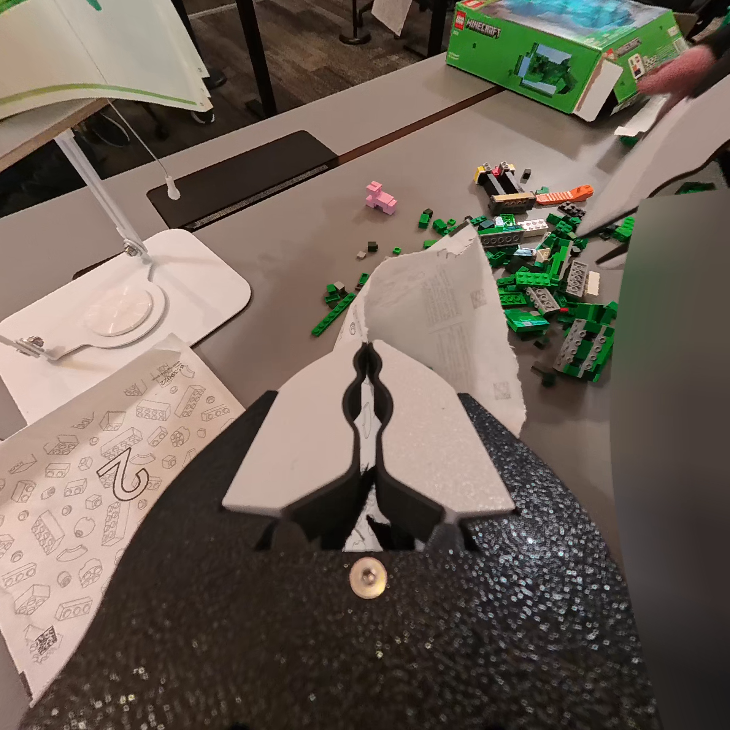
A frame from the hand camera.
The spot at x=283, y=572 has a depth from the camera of 2.0 in.
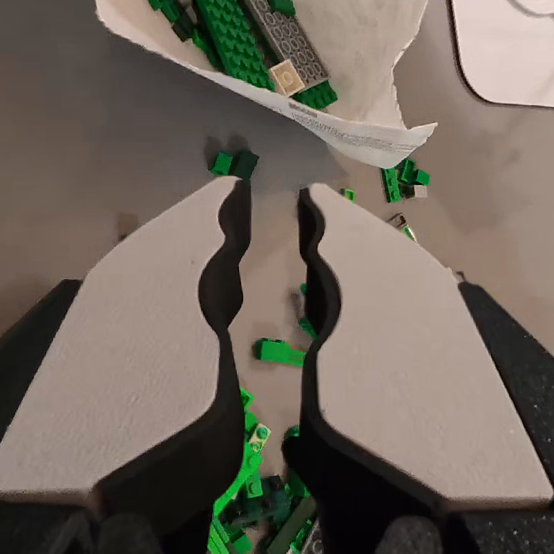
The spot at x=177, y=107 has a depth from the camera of 11.2 in.
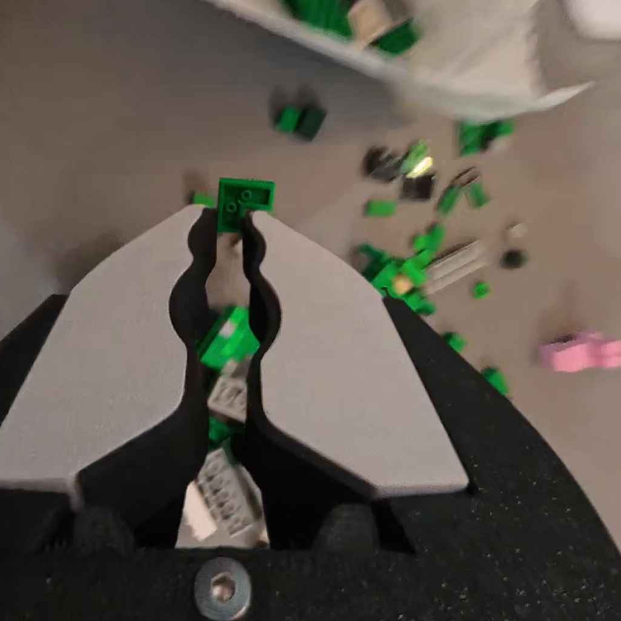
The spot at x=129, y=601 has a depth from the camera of 2.0 in.
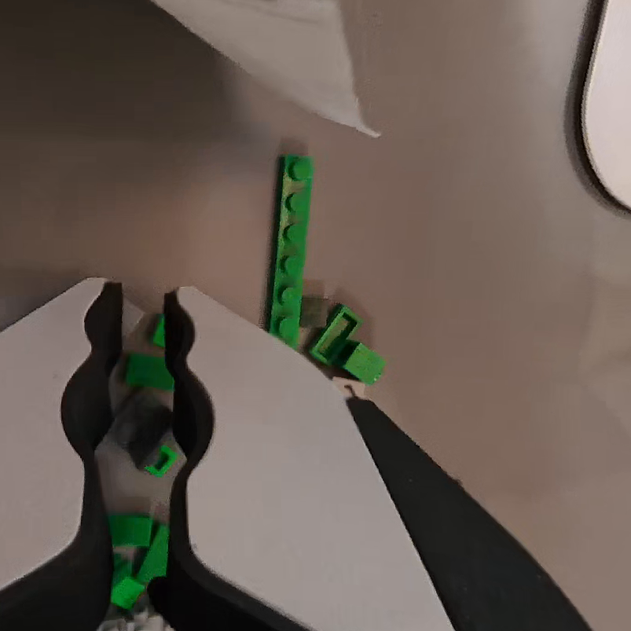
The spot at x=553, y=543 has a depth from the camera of 8.6 in.
